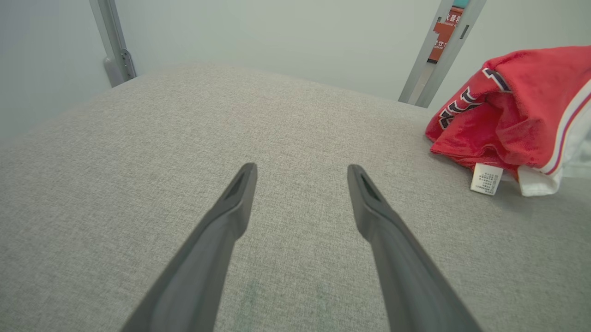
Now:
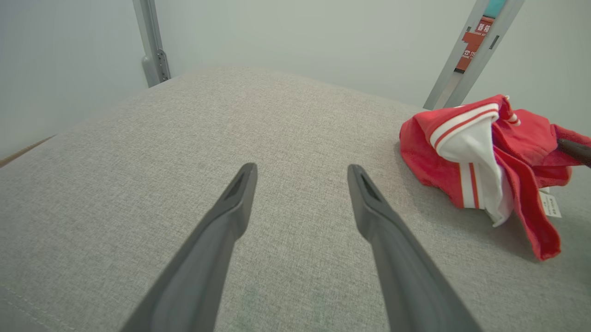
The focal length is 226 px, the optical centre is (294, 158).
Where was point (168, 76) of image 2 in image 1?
[133, 77]
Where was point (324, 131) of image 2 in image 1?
[293, 130]
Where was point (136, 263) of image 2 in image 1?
[75, 294]
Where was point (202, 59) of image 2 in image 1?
[169, 57]
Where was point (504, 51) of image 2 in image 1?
[474, 41]
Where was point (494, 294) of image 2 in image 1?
[471, 297]
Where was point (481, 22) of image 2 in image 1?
[451, 12]
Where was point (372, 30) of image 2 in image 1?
[344, 23]
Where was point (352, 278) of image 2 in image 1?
[320, 292]
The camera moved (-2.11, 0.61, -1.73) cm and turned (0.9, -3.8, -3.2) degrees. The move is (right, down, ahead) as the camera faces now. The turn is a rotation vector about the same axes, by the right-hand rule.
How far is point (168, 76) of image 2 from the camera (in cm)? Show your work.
Same point in image 1: (133, 77)
Lens distortion: small
Corrected for the turn = (133, 77) rotated by (-0.9, 3.8, 3.2) degrees = (160, 76)
Parallax in x = 160 - 168 = -8 px, too small to triangulate
Depth by eye: about 87.5 cm
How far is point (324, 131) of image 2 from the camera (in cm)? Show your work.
Same point in image 1: (293, 130)
Lens distortion: small
Corrected for the turn = (293, 130) rotated by (-0.9, 3.8, 3.2) degrees = (309, 134)
Parallax in x = 309 - 324 = -15 px
Pixels from centre = 309 - 294 = 15 px
Depth = (focal length * move right - pixels from centre * move ahead) / parallax = (226 * (-2.11) - 15 * (-1.73)) / (-15) = (-476.86 - (-25.95)) / (-15) = -450.91 / (-15) = 30.1 cm
